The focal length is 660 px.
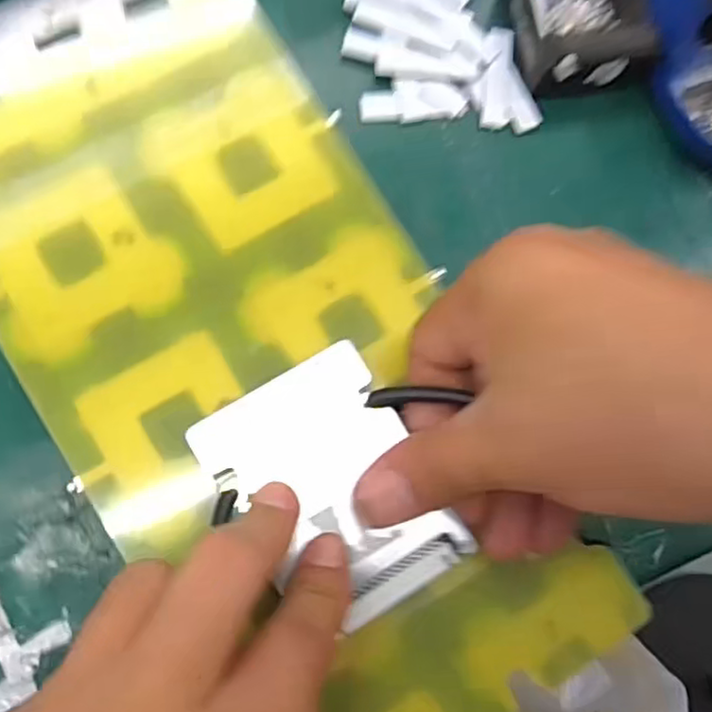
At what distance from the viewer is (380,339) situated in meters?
0.23

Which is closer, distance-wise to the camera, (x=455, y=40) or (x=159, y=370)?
(x=159, y=370)

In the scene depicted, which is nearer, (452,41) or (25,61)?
(25,61)

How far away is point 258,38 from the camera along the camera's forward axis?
0.26 metres

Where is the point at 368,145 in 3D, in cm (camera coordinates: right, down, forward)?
(0.7, -12.7, 41.7)

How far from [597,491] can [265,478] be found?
9.9 cm

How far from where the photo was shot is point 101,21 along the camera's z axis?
0.817ft

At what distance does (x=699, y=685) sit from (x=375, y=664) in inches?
38.08

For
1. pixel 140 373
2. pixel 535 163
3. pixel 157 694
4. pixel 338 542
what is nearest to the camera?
pixel 157 694

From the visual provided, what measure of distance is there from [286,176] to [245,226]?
0.080 ft

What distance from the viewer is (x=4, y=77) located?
0.24 m

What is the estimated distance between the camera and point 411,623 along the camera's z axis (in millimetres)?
211

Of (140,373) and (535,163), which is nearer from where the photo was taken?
(140,373)

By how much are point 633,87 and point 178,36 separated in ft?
1.00

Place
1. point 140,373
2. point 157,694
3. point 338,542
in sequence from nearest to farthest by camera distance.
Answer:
point 157,694 < point 338,542 < point 140,373

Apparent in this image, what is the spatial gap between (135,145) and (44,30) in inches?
2.19

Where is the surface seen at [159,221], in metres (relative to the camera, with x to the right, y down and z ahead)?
(-0.069, -0.046, 0.233)

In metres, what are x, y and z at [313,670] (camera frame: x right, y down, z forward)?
(-0.011, 0.078, 0.158)

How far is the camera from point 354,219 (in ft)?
0.80

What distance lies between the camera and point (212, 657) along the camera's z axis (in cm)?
14.2

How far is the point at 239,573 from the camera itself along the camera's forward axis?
0.15 m

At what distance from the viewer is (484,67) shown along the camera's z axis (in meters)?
0.43

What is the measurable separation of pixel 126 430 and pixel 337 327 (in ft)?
0.26
